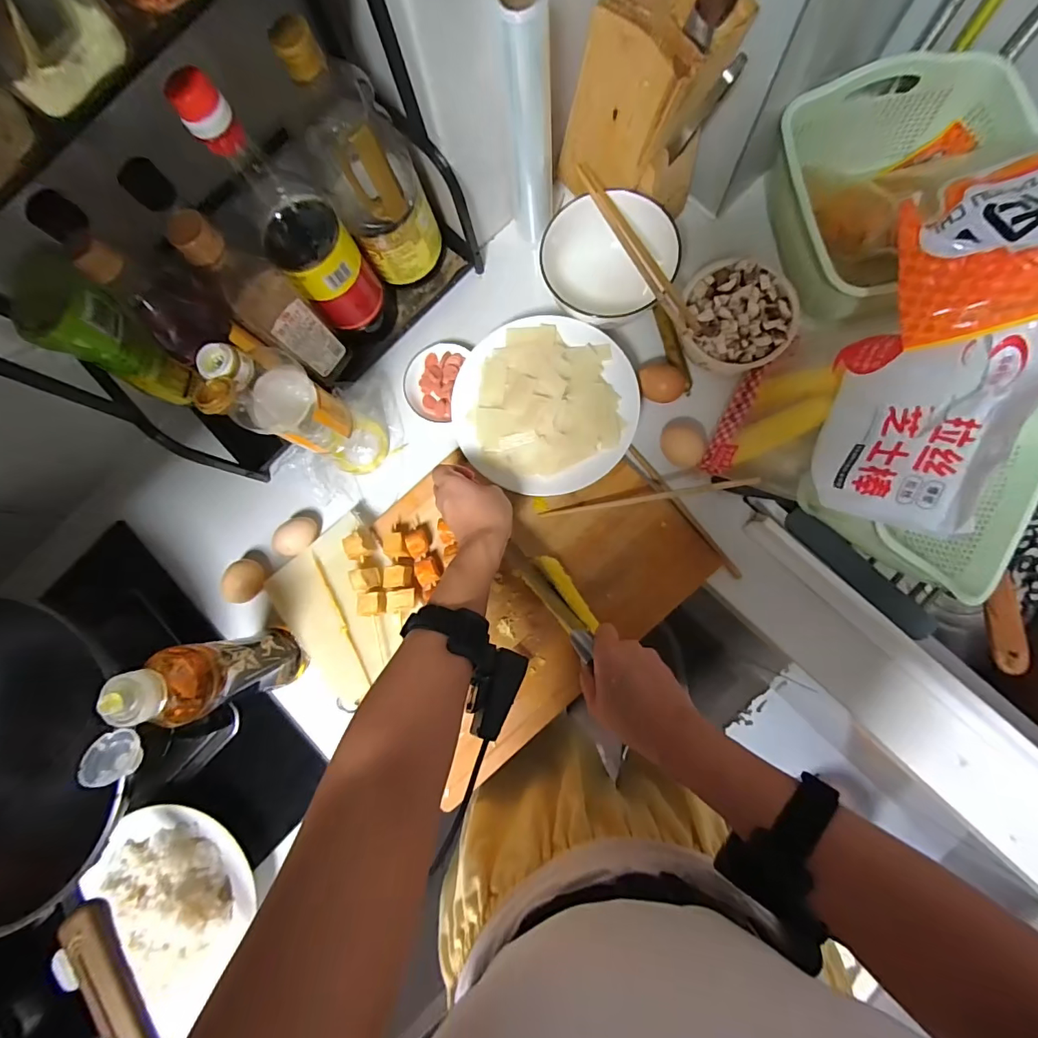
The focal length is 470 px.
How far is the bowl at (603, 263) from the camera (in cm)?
54.7
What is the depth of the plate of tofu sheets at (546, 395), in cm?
53.8
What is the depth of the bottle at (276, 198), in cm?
44.1
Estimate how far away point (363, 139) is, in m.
0.426
